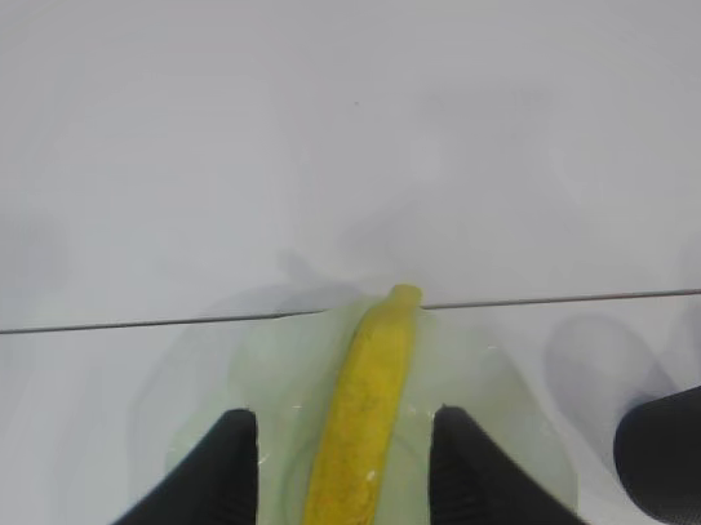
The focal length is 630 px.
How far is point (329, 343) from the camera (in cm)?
35.7
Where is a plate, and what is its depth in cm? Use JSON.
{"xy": [488, 412], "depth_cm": 38.2}
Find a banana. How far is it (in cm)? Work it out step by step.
Pixel: (359, 476)
Endpoints: (320, 445), (386, 459)
Span in pixels = sqrt((386 - 320)^2 + (459 - 445)^2) = 67 px
True span ≈ 3.7 cm
Depth = focal length * true span / span in pixels = 630 * 3.7 / 67 = 34.8 cm
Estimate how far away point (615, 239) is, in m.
0.471
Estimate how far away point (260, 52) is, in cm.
47.7
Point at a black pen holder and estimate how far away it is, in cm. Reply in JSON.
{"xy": [688, 450], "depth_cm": 34.6}
